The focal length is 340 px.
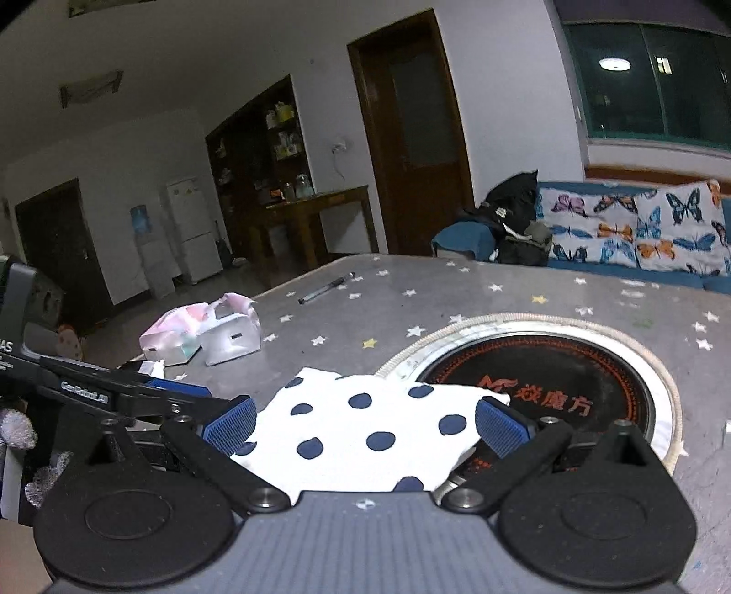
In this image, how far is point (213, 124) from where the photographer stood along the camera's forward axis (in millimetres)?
4018

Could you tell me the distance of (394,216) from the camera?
2797 mm

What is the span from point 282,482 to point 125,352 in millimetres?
3134

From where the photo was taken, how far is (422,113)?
7.460 ft

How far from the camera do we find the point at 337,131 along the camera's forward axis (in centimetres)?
273.6

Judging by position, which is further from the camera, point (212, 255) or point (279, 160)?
point (212, 255)

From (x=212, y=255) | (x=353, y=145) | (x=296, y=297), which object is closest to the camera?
(x=296, y=297)

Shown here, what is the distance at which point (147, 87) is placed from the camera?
3.120m

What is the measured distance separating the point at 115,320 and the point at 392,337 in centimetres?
460.2

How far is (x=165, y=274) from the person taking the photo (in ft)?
13.632

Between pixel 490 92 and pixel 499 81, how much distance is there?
98mm

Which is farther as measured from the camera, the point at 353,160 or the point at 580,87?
the point at 353,160

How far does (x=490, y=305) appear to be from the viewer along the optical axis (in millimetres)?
456

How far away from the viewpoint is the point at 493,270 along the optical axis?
57.8 cm

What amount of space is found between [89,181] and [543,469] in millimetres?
5276

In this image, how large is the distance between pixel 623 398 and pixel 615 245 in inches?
60.60

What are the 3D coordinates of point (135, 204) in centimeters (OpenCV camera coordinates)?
(-322.0, -157.7, 376.7)

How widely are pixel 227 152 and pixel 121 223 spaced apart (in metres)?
1.823

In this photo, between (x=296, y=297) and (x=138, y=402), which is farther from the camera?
(x=296, y=297)

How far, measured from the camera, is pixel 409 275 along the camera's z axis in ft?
2.084

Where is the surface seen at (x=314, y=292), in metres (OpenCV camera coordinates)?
(-0.097, -0.045, 0.632)

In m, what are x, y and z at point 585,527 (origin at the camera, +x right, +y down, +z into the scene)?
(0.036, 0.035, 0.039)

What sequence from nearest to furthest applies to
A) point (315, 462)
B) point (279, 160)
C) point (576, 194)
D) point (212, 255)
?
point (315, 462) < point (576, 194) < point (279, 160) < point (212, 255)
